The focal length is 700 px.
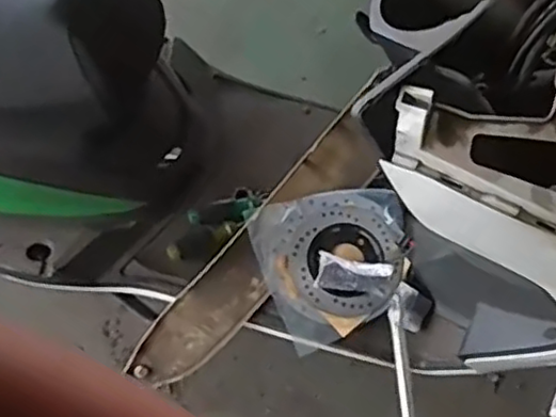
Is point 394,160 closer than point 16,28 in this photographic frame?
Yes

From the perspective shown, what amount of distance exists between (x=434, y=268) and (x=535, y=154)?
43.5 centimetres

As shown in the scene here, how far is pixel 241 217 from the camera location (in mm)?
1098

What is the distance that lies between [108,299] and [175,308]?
20.47 inches

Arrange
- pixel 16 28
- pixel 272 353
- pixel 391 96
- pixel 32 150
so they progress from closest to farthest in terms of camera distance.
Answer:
pixel 391 96, pixel 16 28, pixel 32 150, pixel 272 353

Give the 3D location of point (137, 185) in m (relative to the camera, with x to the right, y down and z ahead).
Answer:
(-0.202, -0.034, 1.101)

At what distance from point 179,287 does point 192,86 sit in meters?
0.35

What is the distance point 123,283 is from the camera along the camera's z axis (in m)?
1.12

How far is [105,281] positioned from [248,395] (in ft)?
1.47

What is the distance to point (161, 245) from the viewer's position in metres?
1.11

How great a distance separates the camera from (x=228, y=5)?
2.01 meters

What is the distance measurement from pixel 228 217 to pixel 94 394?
0.78 metres

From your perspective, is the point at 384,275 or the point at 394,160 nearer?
the point at 394,160

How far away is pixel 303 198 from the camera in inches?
44.24

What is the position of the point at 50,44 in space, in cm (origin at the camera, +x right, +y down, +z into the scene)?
(-25.6, -18.9, 88.5)

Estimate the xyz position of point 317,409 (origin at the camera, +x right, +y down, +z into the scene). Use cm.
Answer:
(7.9, 39.6, 138.6)

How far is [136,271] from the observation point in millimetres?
1114

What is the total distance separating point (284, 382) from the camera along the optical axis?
140.6 centimetres

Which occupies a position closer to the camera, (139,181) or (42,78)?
(42,78)

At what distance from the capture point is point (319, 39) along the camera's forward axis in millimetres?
1867

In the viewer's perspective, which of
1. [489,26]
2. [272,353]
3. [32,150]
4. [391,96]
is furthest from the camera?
[272,353]

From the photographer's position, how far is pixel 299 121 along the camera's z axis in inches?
49.20

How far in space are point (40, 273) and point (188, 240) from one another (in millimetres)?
219
